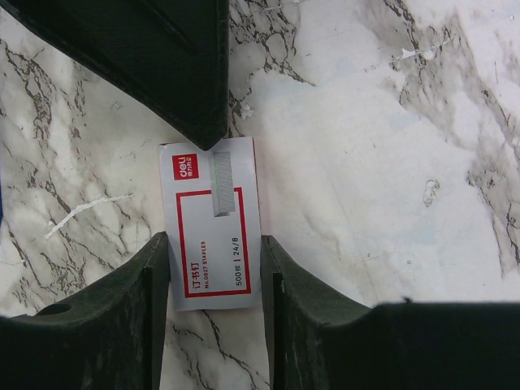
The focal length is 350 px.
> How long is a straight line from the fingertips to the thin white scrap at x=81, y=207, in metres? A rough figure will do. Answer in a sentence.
The thin white scrap at x=81, y=207 is 0.06 m away.
